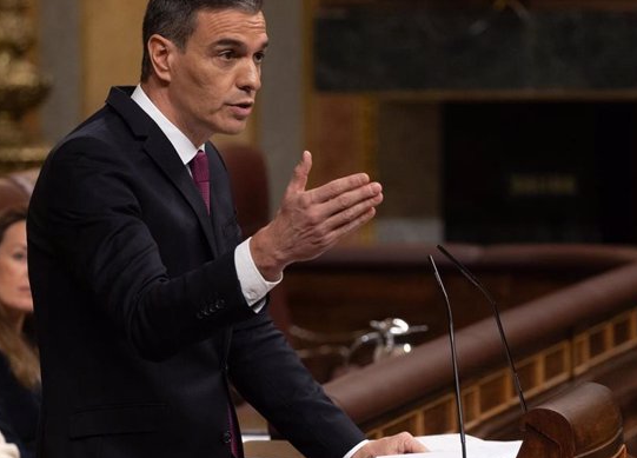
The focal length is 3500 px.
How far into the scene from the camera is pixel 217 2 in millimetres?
5151

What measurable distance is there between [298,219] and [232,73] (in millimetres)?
663

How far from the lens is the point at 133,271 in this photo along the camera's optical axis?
15.6ft

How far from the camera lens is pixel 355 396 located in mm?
7283

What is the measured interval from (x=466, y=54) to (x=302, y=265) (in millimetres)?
1677

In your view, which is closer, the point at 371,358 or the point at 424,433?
the point at 424,433

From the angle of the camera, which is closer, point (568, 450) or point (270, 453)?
point (568, 450)

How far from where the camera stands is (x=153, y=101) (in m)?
5.28

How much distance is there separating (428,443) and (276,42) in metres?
10.7

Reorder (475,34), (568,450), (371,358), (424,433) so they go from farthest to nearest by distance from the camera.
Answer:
(475,34) > (371,358) > (424,433) > (568,450)

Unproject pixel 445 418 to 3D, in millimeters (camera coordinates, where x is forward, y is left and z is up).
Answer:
(8668, -315, -469)

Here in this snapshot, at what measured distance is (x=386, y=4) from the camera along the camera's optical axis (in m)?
15.8

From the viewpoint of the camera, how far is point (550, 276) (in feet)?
44.5

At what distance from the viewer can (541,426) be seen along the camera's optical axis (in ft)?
15.7

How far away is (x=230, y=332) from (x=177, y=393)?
0.69 feet

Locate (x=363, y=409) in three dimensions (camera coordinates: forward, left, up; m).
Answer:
(7.32, -0.09, -0.38)

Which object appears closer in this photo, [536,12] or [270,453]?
[270,453]

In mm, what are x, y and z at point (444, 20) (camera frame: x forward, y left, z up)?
(15525, -558, 924)

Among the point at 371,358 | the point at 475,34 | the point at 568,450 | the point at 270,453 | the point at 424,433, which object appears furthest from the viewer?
the point at 475,34

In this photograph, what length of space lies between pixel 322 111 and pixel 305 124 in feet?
0.38

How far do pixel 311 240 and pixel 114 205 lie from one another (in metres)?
0.48

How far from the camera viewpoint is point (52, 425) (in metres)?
5.09

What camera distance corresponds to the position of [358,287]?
14373 millimetres
